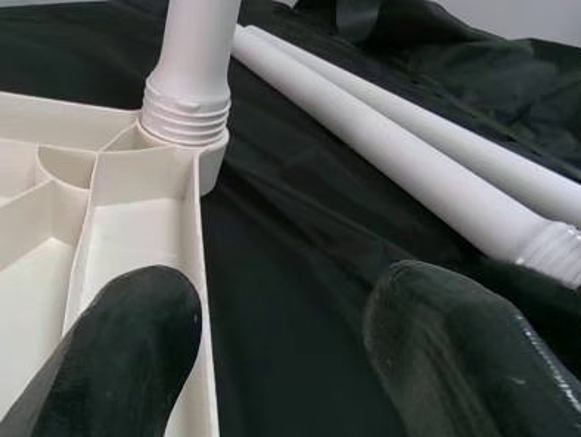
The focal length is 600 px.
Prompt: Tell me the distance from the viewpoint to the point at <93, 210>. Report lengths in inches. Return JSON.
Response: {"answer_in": 11}

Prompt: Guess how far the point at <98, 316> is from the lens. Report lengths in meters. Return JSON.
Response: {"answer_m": 0.08}

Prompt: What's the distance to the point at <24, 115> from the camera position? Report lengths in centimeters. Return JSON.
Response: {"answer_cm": 29}

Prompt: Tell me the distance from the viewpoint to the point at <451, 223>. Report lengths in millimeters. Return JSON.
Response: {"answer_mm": 399}

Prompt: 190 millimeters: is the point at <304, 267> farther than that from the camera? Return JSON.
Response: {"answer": true}

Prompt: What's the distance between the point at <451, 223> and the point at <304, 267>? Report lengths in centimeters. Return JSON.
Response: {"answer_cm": 12}

